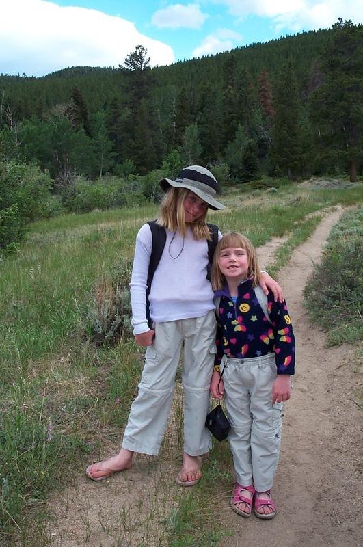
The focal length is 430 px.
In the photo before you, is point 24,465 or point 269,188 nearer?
point 24,465

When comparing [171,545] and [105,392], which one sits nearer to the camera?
[171,545]

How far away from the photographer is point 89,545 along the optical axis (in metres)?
2.18

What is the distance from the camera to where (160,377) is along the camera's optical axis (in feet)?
8.46

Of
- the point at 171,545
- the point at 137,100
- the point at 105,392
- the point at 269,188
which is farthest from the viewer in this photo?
the point at 137,100

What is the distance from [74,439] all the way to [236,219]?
33.6 feet

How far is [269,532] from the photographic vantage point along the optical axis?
94.0 inches

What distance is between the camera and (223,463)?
9.36ft

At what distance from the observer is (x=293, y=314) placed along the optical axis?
19.2 feet

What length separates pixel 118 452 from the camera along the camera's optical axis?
2.90 metres

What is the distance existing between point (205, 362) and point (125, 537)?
999mm

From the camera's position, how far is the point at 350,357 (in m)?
4.21

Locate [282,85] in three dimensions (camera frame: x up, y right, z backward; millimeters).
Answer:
(18567, 9974, -42531)

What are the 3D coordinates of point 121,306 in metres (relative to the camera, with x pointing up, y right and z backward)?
(-0.36, -0.66, -4.71)

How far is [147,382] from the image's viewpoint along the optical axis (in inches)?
102

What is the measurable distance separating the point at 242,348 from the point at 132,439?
91 cm

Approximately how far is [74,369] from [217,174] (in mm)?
37458

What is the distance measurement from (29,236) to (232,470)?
1105 centimetres

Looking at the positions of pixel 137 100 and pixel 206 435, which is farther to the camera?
pixel 137 100

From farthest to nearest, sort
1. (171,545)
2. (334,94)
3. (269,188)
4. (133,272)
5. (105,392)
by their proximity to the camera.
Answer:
(269,188), (334,94), (105,392), (133,272), (171,545)

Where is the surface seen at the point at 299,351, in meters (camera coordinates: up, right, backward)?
(-0.86, 1.31, -4.76)

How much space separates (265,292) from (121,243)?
687cm

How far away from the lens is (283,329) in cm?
237
